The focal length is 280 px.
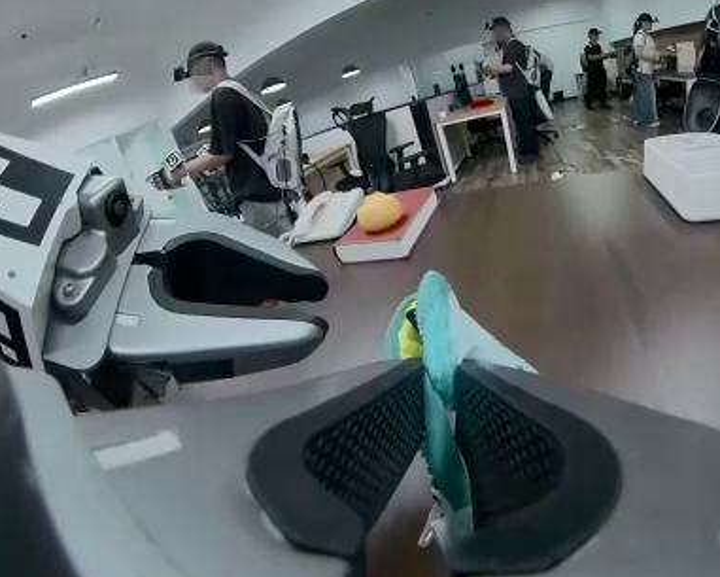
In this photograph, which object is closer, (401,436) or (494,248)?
(401,436)

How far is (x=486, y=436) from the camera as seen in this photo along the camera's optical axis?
0.288ft

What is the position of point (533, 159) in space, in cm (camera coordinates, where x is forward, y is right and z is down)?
(260.9, 195.2, -144.7)

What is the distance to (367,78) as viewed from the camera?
4.50 m

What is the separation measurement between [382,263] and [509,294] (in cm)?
28.2

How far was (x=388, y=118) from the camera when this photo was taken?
99.91 inches

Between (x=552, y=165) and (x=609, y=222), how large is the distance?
274.4cm

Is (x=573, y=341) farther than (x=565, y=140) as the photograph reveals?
No

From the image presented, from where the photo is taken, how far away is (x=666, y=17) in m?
1.19

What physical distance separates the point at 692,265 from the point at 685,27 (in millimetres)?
4636

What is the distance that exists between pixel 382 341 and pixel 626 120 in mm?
4981

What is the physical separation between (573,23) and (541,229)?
651.2cm

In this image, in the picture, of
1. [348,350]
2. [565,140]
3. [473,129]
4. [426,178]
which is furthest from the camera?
[473,129]

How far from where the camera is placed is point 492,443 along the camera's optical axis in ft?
0.28

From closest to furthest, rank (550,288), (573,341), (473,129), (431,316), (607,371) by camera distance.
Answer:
(431,316) → (607,371) → (573,341) → (550,288) → (473,129)

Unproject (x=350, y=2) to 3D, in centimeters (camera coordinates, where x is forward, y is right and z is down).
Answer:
(202.4, -30.8, -275.0)

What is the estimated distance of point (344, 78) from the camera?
4.57 meters

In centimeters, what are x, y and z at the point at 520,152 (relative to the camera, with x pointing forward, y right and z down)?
(279.1, 189.7, -162.8)

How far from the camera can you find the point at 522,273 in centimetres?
38.3

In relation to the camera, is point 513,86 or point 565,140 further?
point 565,140

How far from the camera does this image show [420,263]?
530 millimetres

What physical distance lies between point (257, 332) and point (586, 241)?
476 mm

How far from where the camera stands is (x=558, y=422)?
0.06 meters
